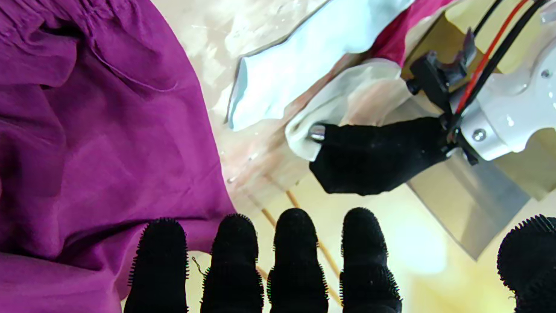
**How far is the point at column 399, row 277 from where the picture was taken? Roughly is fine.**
Approx. 661 mm

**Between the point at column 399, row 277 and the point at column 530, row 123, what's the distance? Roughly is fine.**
Approx. 503 mm

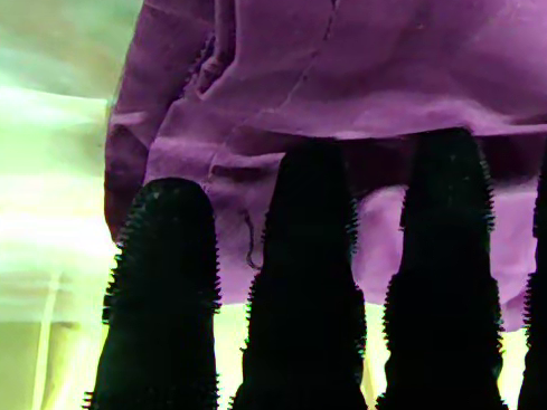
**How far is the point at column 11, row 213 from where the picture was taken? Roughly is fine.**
Approx. 228 mm

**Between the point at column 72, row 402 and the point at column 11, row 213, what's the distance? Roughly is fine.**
Approx. 368 mm

